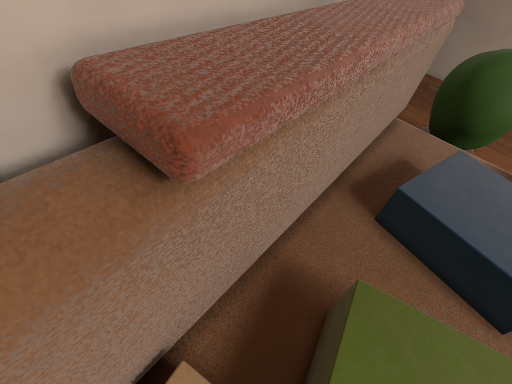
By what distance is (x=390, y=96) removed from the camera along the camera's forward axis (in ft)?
3.004

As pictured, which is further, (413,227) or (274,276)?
(413,227)

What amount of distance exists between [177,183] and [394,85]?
81.6 cm

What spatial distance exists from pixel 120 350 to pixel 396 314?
19.21 inches

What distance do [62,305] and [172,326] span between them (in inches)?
11.27

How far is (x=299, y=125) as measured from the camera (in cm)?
45.0

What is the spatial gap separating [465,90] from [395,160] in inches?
22.15

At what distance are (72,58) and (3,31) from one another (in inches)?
2.51

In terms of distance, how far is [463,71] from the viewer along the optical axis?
141.6 centimetres

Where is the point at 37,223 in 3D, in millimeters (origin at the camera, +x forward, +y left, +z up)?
(225, 173, -25)

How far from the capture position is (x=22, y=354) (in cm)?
23.3

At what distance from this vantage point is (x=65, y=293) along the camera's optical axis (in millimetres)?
238

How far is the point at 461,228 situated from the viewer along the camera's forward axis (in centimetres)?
77.5

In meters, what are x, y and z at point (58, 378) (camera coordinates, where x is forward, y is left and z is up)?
(0.297, 0.205, -0.194)

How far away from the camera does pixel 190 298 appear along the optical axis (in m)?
0.483

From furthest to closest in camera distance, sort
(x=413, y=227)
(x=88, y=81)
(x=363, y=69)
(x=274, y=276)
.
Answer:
(x=413, y=227) → (x=274, y=276) → (x=363, y=69) → (x=88, y=81)

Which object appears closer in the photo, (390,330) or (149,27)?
(149,27)

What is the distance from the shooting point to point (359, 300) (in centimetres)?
56.4

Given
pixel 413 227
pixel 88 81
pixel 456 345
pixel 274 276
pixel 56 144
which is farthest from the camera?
pixel 413 227

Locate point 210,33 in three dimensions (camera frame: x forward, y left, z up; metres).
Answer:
(0.376, 0.060, 0.209)

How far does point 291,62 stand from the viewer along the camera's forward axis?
352 millimetres

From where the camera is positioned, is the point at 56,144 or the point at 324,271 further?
the point at 324,271

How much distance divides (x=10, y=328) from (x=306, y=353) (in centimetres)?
59.1
